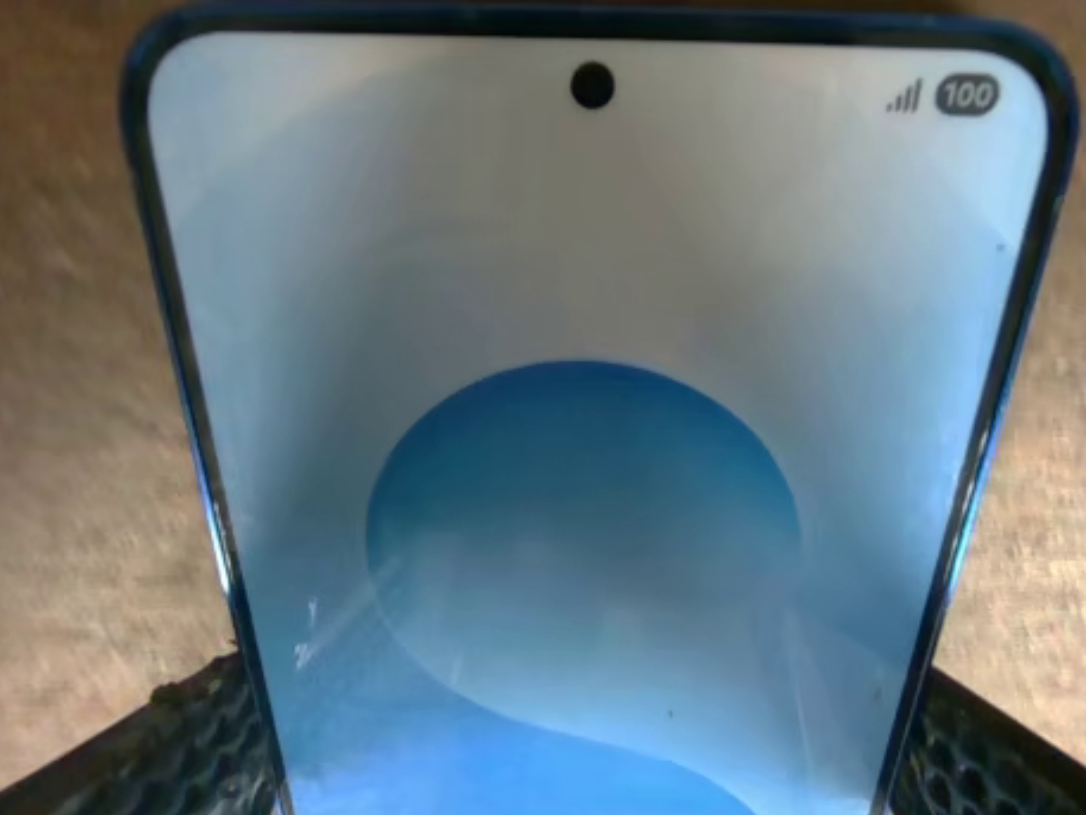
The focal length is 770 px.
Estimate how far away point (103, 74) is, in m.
0.069
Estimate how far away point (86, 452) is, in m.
0.086
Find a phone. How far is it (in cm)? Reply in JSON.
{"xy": [600, 260], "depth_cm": 6.5}
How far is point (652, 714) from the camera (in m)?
0.085
